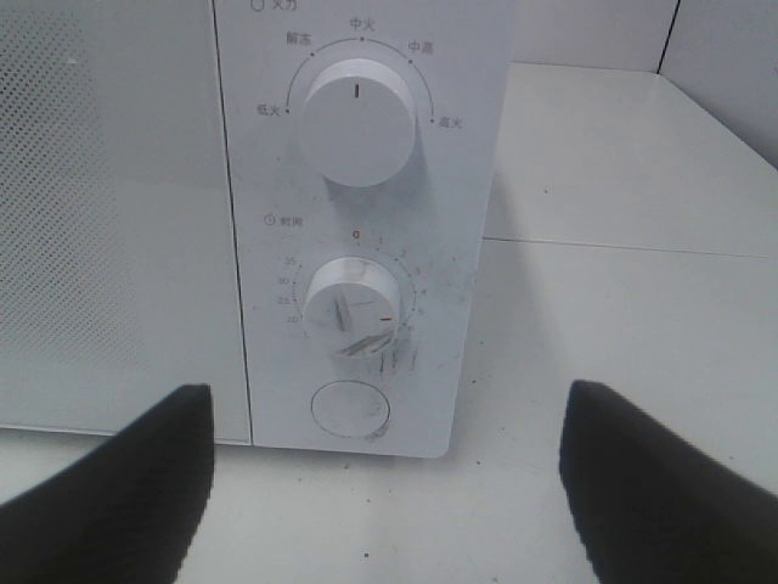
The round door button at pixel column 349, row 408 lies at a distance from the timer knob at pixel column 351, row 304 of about 7.2 centimetres.
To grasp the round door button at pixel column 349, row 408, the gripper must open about 3.5 centimetres.
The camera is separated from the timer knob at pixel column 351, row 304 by 22.6 centimetres.
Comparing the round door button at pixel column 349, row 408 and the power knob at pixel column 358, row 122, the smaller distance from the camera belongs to the power knob.
